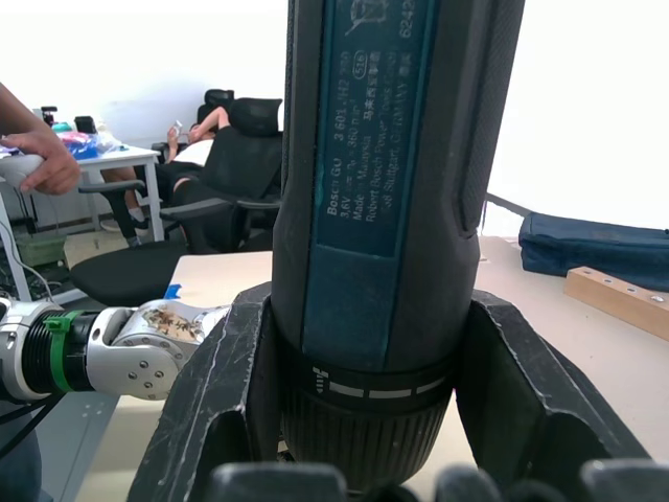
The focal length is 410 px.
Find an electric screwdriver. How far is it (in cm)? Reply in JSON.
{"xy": [391, 131], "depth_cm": 5.8}
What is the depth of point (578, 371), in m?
0.062
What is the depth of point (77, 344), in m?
0.262
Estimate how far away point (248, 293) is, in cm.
8.4
